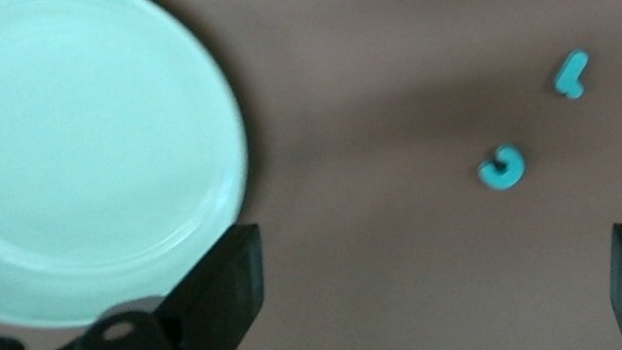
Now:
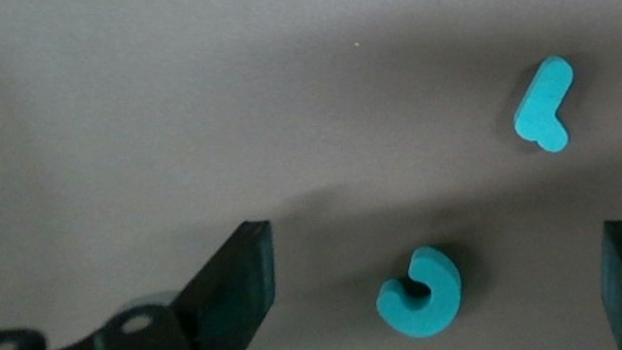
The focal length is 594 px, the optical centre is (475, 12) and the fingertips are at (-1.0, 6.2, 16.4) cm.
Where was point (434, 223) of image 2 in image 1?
[508, 134]
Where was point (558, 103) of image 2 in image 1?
[579, 73]
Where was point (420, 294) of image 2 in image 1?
[502, 167]
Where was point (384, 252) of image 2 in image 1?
[482, 147]
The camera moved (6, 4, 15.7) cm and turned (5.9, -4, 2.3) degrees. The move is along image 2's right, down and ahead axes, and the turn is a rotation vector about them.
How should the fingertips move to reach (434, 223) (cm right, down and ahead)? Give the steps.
Same point in image 1: (508, 134)
Lens distortion: small
Without the rotation = (508, 134) rotated by (-5.9, 4, -2.3) degrees = (558, 198)
Disparity in x = 558 - 434 = 124 px
Pixels from centre = 558 - 475 = 83 px
Depth = (focal length · move right - pixels from centre · move ahead) / disparity = (594 · 6 - 83 · 15.7) / 124 = (3564 - 1303.1) / 124 = 2260.9 / 124 = 18.2 cm
Right of the camera = (x - centre x) · depth / focal length = (434 - 475) · 18.2 / 594 = -1.3 cm
Down from the camera = (y - centre y) · depth / focal length = (223 - 12) · 18.2 / 594 = 6.5 cm
From the fingertips = (right, down, depth) - fingertips = (-1.3, 6.5, 18.2) - (-1.0, 6.2, 16.4) = (-0.3, 0.3, 1.8) cm
Between the fingers? no
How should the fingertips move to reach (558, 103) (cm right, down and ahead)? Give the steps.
Same point in image 1: (579, 73)
Lens distortion: small
Without the rotation = (579, 73) rotated by (-5.9, 4, -2.3) degrees = (628, 132)
Disparity in x = 628 - 558 = 70 px
Pixels from centre = 628 - 475 = 153 px
Depth = (focal length · move right - pixels from centre · move ahead) / disparity = (594 · 6 - 153 · 15.7) / 70 = (3564 - 2402.1) / 70 = 1161.9 / 70 = 16.6 cm
Right of the camera = (x - centre x) · depth / focal length = (558 - 475) · 16.6 / 594 = 2.3 cm
Down from the camera = (y - centre y) · depth / focal length = (103 - 12) · 16.6 / 594 = 2.5 cm
From the fingertips = (right, down, depth) - fingertips = (2.3, 2.5, 16.6) - (-1.0, 6.2, 16.4) = (3.3, -3.7, 0.2) cm
Between the fingers? no
